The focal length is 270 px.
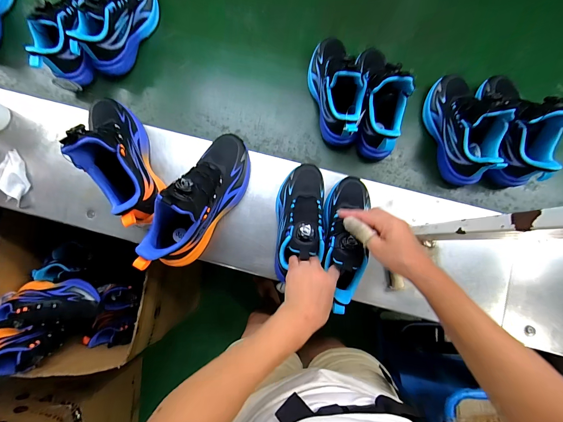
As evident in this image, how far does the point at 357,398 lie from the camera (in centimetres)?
33.3

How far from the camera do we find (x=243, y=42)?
60.4 cm

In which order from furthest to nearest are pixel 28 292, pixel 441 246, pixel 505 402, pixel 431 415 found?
pixel 431 415 > pixel 28 292 > pixel 441 246 > pixel 505 402

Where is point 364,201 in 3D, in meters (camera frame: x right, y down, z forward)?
(0.154, -0.018, 0.492)

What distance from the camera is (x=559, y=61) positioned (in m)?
0.65

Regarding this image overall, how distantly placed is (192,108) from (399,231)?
49.6 cm

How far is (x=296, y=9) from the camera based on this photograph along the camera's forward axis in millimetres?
602

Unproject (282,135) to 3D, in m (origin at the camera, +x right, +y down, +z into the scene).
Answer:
(0.001, -0.163, 0.577)

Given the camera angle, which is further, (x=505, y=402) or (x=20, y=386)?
(x=20, y=386)

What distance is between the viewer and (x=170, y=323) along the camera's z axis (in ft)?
2.90

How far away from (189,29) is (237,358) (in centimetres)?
68.2

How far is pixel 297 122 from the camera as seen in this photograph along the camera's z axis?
0.57 meters

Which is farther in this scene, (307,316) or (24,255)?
(24,255)

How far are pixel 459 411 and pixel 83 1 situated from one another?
1188 millimetres

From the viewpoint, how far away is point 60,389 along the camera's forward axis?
848 millimetres

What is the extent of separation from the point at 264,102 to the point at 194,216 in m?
0.32

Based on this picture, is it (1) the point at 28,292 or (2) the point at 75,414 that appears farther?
(2) the point at 75,414

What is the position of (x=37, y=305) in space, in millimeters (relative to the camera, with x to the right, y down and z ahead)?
(-613, 238, 668)

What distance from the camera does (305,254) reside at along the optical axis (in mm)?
419

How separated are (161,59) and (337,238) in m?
0.56

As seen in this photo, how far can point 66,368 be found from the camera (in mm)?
684

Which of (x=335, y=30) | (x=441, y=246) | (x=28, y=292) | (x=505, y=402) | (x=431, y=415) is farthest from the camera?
(x=431, y=415)

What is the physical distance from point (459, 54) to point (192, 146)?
639 mm
